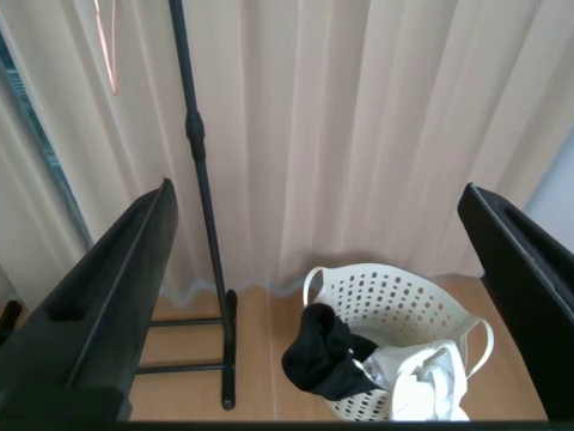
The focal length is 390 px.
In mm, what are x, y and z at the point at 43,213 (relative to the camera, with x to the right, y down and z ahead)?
(-691, -5, 1108)

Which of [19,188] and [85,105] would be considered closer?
[85,105]

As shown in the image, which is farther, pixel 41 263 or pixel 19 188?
pixel 41 263

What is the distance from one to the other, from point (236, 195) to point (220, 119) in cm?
28.1

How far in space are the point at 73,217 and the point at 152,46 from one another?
560mm

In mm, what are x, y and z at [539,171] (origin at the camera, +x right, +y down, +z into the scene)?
(748, -129, 1132)

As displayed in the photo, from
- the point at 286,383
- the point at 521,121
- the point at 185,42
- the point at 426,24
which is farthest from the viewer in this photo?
the point at 286,383

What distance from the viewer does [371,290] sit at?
3.959ft

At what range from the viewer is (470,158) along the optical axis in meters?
1.106

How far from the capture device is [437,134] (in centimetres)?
103.6

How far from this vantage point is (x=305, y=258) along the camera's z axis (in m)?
1.392

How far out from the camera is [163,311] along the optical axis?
1391 mm

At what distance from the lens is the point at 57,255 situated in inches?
49.73

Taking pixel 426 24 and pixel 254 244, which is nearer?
pixel 426 24

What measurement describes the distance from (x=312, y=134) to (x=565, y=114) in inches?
26.08

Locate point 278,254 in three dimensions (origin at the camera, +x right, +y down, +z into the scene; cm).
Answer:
(-2.8, 13.2, 132.4)

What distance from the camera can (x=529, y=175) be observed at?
1153mm

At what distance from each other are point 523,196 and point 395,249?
440 mm

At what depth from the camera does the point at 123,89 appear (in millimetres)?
879

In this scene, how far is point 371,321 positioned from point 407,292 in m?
0.194

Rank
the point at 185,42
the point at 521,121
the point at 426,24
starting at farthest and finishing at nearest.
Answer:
the point at 521,121, the point at 426,24, the point at 185,42

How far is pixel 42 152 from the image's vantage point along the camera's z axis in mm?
965

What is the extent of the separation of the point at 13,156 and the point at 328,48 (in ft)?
2.673
